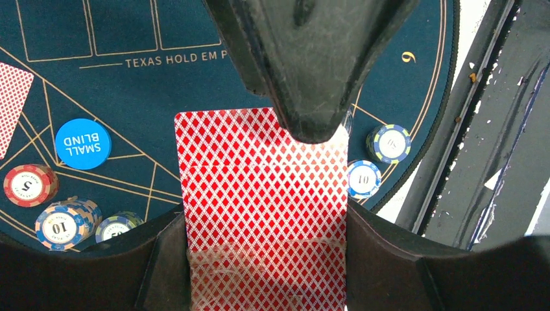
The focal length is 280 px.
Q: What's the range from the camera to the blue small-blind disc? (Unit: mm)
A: 269 mm.
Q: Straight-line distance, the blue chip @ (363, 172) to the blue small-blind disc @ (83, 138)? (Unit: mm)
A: 281 mm.
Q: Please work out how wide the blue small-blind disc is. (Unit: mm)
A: 52 mm.
